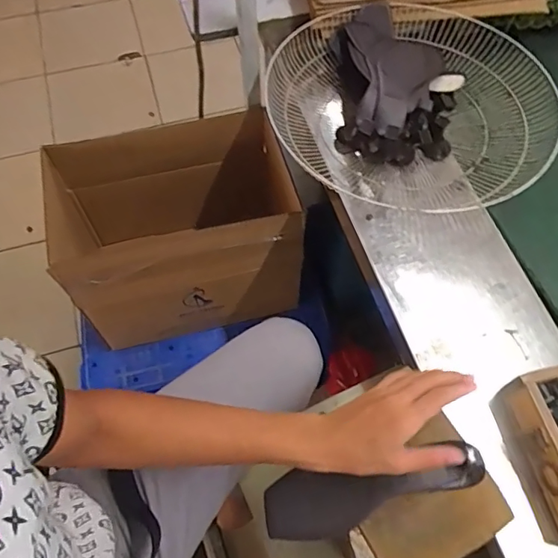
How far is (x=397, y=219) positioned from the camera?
28.96 inches

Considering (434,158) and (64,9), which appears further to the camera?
(64,9)

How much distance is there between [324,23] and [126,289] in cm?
58.9

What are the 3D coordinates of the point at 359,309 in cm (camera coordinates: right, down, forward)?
(18.5, 7.0, 117.1)

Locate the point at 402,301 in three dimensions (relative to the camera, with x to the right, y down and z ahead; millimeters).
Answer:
(166, 30, 683)

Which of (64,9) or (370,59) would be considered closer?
(370,59)

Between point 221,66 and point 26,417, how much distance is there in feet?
2.585

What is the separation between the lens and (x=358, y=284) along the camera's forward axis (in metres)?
1.147

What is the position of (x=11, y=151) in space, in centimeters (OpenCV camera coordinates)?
(-97.2, -46.4, 185.2)

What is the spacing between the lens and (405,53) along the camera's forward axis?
824 millimetres

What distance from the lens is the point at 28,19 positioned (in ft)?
7.434

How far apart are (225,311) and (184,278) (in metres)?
0.169

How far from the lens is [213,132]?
104.6 cm

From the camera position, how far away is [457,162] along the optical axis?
0.776 meters

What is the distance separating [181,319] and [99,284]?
8.39 inches

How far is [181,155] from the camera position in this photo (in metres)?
1.086

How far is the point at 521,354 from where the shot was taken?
0.642 metres

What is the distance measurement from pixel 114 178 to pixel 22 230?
79.8 centimetres

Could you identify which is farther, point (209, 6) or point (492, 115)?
point (209, 6)

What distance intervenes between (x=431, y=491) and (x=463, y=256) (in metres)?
0.322

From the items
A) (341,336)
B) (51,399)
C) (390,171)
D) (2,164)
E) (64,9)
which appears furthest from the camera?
(64,9)

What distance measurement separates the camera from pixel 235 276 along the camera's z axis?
3.274 feet

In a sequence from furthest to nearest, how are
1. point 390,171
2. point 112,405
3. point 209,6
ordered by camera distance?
point 209,6 → point 390,171 → point 112,405
